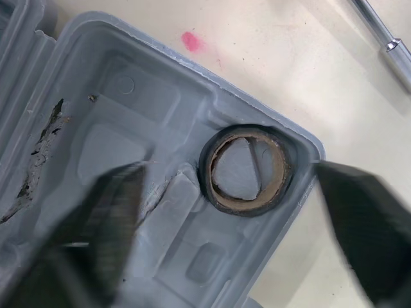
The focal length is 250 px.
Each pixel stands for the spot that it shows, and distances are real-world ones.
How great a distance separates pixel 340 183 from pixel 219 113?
2.04 inches

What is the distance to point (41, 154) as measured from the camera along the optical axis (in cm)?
10.7

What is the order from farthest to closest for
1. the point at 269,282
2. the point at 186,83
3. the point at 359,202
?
the point at 269,282 > the point at 186,83 > the point at 359,202

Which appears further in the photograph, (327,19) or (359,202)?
(327,19)

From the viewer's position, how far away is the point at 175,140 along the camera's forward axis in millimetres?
120

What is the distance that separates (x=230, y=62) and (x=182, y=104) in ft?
0.10

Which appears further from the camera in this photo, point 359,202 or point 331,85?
point 331,85

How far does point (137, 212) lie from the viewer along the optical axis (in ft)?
0.32

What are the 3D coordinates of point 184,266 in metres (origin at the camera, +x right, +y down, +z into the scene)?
(-0.012, 0.059, 0.131)

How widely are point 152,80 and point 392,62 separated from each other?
4.72 inches

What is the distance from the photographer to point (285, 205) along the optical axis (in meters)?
0.12

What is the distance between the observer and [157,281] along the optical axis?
131 mm

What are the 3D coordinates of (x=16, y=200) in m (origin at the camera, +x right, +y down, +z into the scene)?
(-0.080, 0.019, 0.105)

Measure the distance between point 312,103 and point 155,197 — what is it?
0.302ft

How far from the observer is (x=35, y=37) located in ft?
0.30

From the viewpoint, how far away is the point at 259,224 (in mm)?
125

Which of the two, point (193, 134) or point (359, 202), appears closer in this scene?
point (359, 202)

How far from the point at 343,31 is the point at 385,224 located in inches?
4.02

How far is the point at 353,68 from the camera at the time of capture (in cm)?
12.8

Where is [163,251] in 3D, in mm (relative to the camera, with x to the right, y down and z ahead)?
(-21, 47, 121)

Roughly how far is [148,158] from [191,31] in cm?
6.3

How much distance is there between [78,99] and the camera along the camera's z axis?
0.11 metres

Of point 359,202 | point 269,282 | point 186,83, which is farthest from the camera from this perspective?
point 269,282
